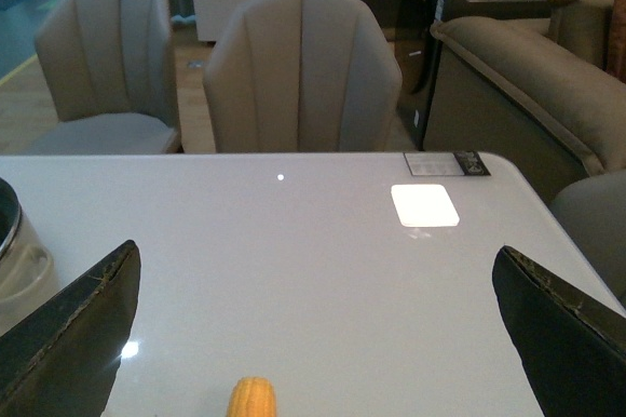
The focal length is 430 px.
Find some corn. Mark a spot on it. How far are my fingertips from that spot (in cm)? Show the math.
Where the fingertips would meet: at (314, 259), depth ~ 10.0 cm
Corn: at (253, 398), depth ~ 36.2 cm
Ahead = object depth - fingertip depth = 36.2 - 10.0 = 26.2 cm
Right of the fingertips ~ -3.2 cm
Down from the fingertips ~ 17.7 cm
Distance = sqrt(ahead**2 + right**2 + down**2) = sqrt(26.2**2 + (-3.2)**2 + 17.7**2) = 31.8 cm
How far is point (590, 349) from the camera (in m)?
0.072
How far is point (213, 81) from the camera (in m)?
1.030
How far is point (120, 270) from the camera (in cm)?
8.8
